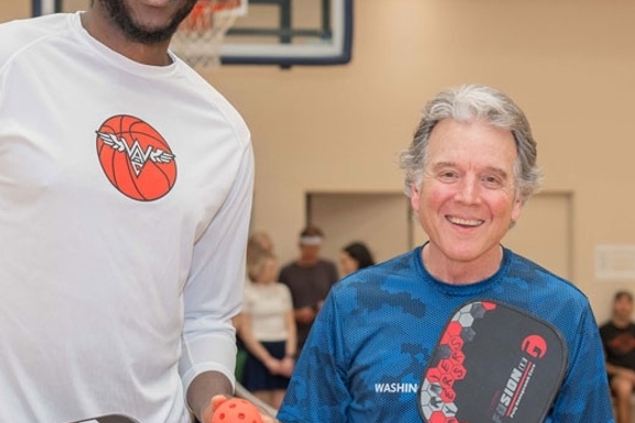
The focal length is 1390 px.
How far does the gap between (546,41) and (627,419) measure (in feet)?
13.5

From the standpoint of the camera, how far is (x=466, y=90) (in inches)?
103

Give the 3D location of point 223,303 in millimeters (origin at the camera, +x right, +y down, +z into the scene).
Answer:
(-186, 181, 2726)

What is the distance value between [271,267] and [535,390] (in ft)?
31.1

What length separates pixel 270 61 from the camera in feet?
27.6

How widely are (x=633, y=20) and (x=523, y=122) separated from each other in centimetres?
1312

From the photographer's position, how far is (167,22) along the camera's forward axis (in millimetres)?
2459

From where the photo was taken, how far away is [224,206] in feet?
8.78

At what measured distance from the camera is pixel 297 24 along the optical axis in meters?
8.55

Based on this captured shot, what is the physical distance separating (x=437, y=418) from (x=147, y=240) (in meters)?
0.60

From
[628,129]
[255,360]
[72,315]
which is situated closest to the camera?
[72,315]

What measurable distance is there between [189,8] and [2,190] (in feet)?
1.56

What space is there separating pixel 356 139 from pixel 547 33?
239 cm

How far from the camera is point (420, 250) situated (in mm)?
2746

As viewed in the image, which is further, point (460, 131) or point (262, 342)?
point (262, 342)

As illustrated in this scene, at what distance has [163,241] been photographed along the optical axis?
8.02 feet

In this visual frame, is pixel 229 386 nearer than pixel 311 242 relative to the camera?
Yes

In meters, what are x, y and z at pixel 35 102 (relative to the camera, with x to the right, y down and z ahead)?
(-0.48, -0.19, 2.39)

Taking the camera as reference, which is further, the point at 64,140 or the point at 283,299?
the point at 283,299

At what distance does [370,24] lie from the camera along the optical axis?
580 inches

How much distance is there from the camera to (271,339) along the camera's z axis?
11.9 m

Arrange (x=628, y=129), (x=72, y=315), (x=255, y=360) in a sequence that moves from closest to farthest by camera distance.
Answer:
(x=72, y=315) → (x=255, y=360) → (x=628, y=129)

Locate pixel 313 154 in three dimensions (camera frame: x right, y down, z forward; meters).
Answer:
(-0.04, -0.60, 14.63)
